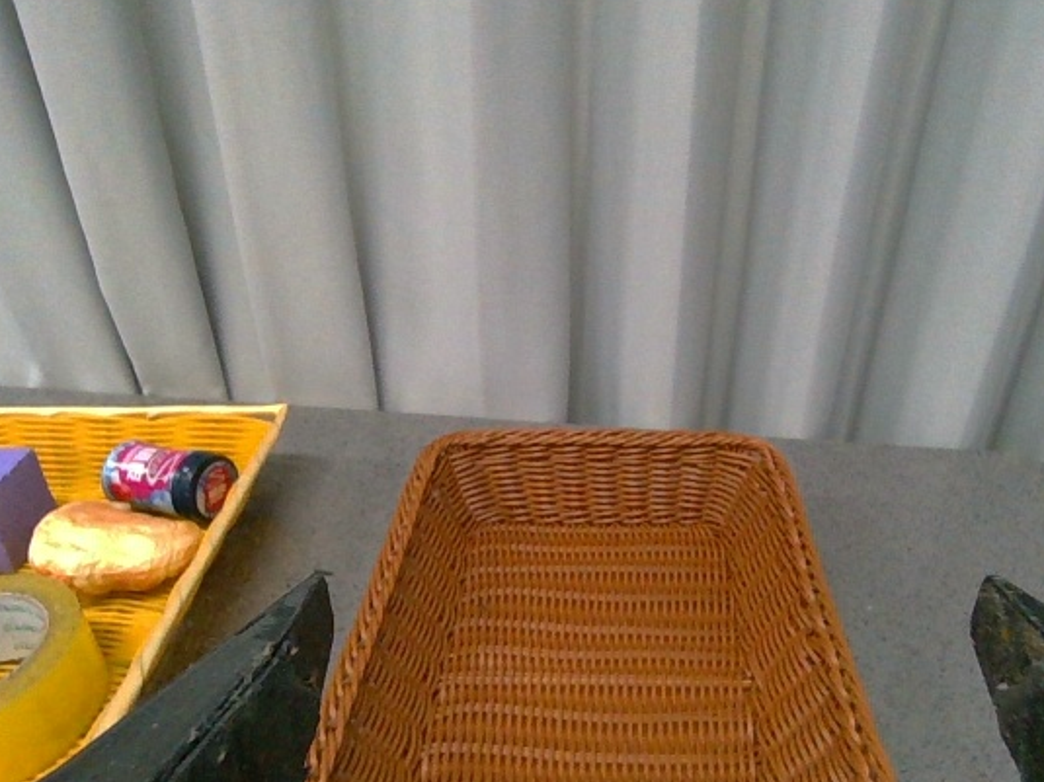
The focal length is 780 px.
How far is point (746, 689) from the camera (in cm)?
42.4
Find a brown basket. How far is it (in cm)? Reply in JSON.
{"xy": [596, 675], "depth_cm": 42.9}
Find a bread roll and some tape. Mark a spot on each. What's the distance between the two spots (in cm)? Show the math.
Bread roll: at (96, 547), depth ≈ 46.0 cm
Tape: at (18, 724), depth ≈ 35.9 cm
Gap in the image plane ≈ 7.1 cm
Depth gap = 46.0 − 35.9 = 10.1 cm
Total distance = √(gap in the image plane² + depth gap²) = √(7.1² + 10.1²) = 12.3 cm
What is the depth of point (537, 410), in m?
0.69
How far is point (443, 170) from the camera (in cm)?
59.1
